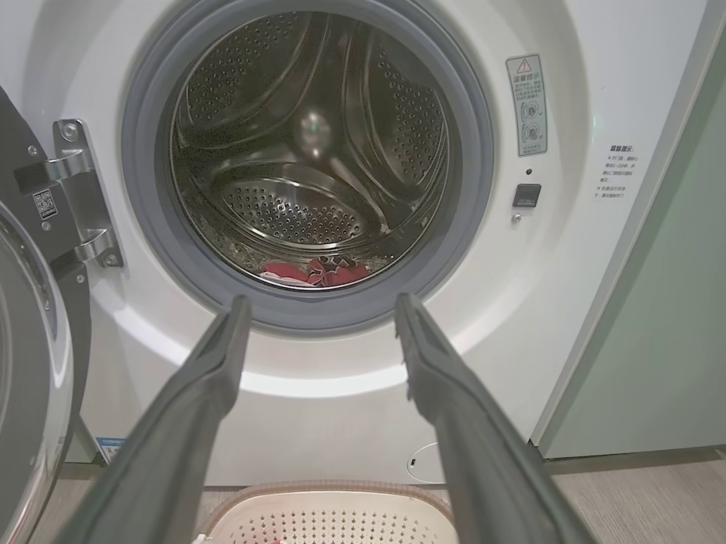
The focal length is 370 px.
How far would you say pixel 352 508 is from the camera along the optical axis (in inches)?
17.94

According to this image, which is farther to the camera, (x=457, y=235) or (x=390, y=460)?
(x=390, y=460)

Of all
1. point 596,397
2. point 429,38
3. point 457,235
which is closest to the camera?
point 429,38

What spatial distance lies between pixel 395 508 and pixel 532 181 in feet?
1.307

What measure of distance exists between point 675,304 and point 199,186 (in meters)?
0.546

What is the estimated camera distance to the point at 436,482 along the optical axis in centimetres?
57.8

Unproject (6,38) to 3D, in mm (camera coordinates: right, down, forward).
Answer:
(-255, -168, 231)

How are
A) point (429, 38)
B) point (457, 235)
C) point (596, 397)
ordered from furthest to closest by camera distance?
point (596, 397), point (457, 235), point (429, 38)

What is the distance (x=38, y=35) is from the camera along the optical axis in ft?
0.774

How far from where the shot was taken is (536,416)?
509mm

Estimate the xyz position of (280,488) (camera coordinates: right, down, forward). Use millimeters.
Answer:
(-98, 255, 434)

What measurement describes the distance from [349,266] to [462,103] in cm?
21.9

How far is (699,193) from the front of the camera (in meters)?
0.359

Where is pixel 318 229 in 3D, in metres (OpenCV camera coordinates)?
(-0.054, -0.050, 0.437)

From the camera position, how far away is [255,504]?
43.2 cm

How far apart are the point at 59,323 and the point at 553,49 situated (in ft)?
1.291

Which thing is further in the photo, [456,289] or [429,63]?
[456,289]

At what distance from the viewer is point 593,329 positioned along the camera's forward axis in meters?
0.440

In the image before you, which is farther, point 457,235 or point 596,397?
point 596,397

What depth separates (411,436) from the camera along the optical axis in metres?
0.511

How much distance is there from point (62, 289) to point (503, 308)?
1.373 feet

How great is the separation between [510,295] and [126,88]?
407 mm

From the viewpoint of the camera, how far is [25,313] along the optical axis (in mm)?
202
